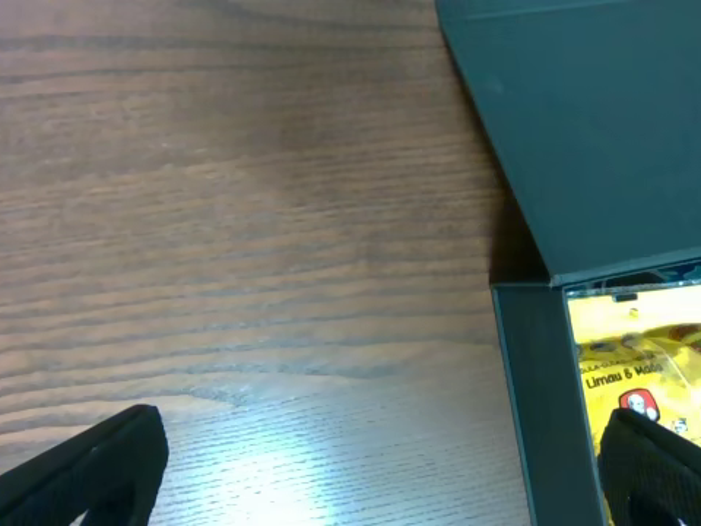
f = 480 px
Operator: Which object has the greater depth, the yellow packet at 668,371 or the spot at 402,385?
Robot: When the yellow packet at 668,371 and the spot at 402,385 are compared by camera distance, the farther is the spot at 402,385.
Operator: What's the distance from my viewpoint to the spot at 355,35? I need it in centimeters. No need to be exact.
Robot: The distance between the lens and the spot at 355,35 is 29cm.
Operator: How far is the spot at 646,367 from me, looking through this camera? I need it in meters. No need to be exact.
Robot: The estimated depth of the spot at 646,367 from the camera is 0.22m.
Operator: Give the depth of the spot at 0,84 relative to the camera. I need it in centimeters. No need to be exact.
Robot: Seen from the camera, the spot at 0,84 lies at a depth of 27cm.
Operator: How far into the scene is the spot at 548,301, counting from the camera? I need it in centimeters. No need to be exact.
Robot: The spot at 548,301 lies at roughly 22cm from the camera.
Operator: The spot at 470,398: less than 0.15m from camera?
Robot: No.
